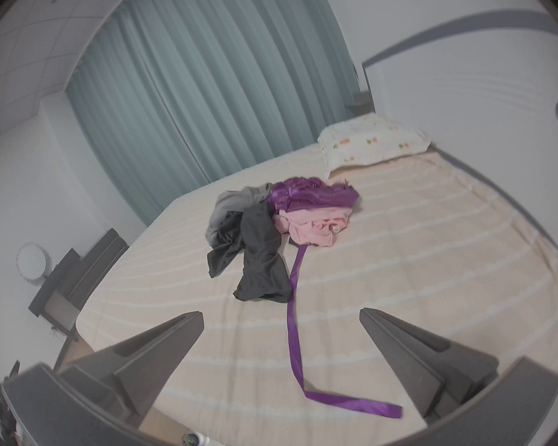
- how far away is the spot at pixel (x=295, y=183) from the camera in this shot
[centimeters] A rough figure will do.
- 48 cm
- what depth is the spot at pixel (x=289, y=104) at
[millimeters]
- 1312 mm
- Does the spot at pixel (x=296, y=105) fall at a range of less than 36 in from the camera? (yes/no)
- No
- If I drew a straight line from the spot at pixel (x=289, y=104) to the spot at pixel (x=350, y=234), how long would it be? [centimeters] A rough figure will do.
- 138 cm
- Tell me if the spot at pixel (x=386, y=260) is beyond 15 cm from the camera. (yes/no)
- Yes
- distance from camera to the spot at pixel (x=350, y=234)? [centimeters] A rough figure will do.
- 40 cm
